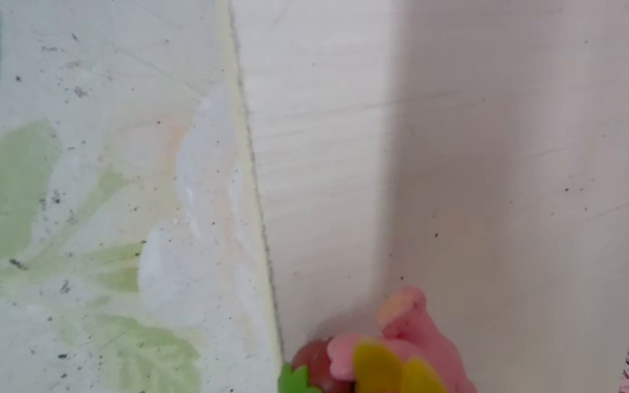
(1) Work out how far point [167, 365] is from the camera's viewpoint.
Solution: ~187 mm.
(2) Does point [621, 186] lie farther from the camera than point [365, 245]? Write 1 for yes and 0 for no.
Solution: 1
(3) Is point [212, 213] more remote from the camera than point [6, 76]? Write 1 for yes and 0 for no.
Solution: 1
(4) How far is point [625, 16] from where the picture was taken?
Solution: ~132 mm.
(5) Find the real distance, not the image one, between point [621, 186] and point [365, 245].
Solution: ~130 mm.
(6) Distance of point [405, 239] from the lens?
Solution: ~126 mm.
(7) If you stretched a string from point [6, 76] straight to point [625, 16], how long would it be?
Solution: ~203 mm.
